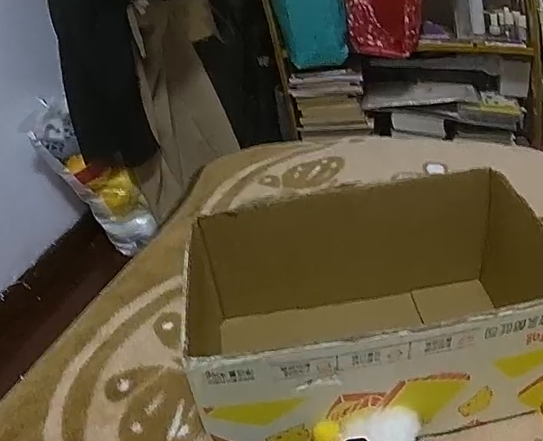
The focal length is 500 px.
Of the two, point (370, 382) and point (12, 274), the farther is point (12, 274).
The camera is separated from point (494, 351) by 0.273 metres.
Seen from the camera, point (76, 247) lies at a depth of 1.389 metres.
distance from point (76, 247) to point (77, 135) is roughly 0.376 metres
Between point (77, 135) and point (333, 439), the one that comes first in depth is point (333, 439).
From the look of it, point (503, 342) is 0.269 metres from the camera.
Point (503, 342) and point (494, 351) are 0.008 metres apart.
